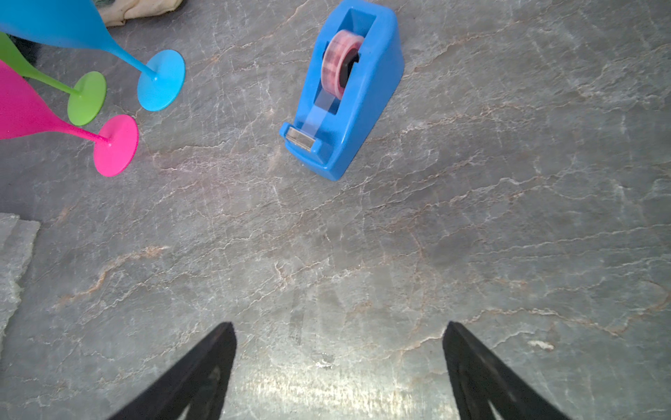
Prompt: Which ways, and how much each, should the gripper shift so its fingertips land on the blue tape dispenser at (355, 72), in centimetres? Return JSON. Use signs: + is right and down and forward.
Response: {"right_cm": 1.1, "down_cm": -9.1, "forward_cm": 12.4}

